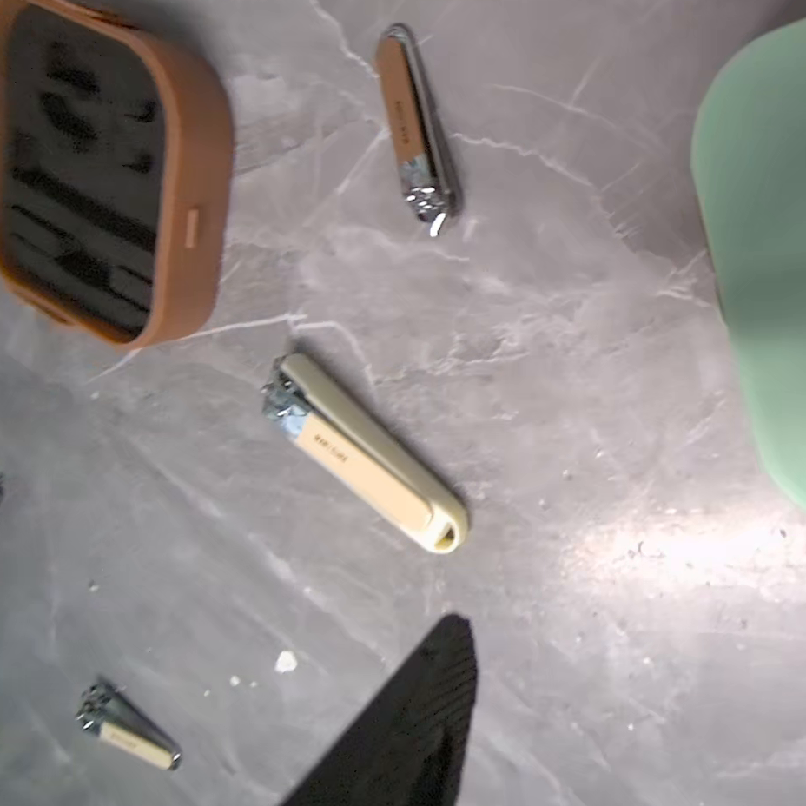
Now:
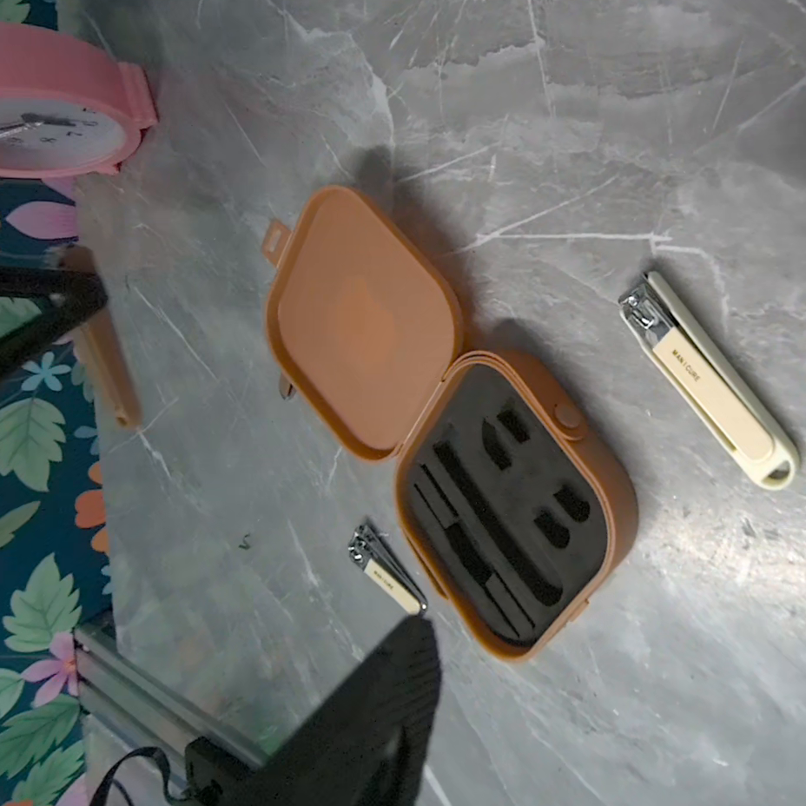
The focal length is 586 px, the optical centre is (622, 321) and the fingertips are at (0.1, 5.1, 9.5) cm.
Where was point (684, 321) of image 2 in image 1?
[325, 401]
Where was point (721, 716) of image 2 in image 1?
[469, 785]
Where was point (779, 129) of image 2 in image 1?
[371, 187]
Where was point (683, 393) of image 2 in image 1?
[339, 476]
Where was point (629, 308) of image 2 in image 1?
[267, 400]
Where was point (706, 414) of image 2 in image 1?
[363, 494]
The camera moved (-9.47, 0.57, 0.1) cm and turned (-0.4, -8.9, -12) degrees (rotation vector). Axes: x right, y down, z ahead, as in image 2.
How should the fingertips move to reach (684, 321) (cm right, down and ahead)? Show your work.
Same point in image 1: (325, 401)
Lens distortion: small
With the camera's turn undone = (325, 401) rotated by (0.4, 8.9, 12) degrees = (423, 342)
Disparity in x = 423 - 684 = -261 px
Pixels from centre = 423 - 622 = -199 px
Depth = (focal length * move right - pixels from centre * move ahead) / disparity = (586 * (-9.47) - (-199) * 0.1) / (-261) = (-5549.42 - (-19.9)) / (-261) = -5529.52 / (-261) = 21.2 cm
Right of the camera = (x - centre x) * depth / focal length = (684 - 622) * 21.2 / 586 = 2.2 cm
Down from the camera = (y - centre y) * depth / focal length = (321 - 321) * 21.2 / 586 = 0.0 cm
Offset = (right, down, depth) - fingertips = (2.2, 0.0, 21.2) - (0.1, 5.1, 9.5) = (2.1, -5.1, 11.7) cm
Between the fingers? no
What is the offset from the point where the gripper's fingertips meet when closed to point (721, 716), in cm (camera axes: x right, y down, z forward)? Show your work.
Same point in image 1: (469, 785)
Lens distortion: small
With the camera's turn undone = (469, 785) rotated by (0.4, 8.9, 12) degrees = (476, 730)
Disparity in x = 476 - 721 = -245 px
Pixels from centre = 476 - 622 = -146 px
Depth = (focal length * move right - pixels from centre * move ahead) / disparity = (586 * (-9.47) - (-146) * 0.1) / (-245) = (-5549.42 - (-14.6)) / (-245) = -5534.82 / (-245) = 22.6 cm
Right of the camera ~ 3.8 cm
Down from the camera ~ 14.2 cm
Offset = (right, down, depth) - fingertips = (3.8, 14.2, 22.6) - (0.1, 5.1, 9.5) = (3.7, 9.1, 13.1) cm
Between the fingers? no
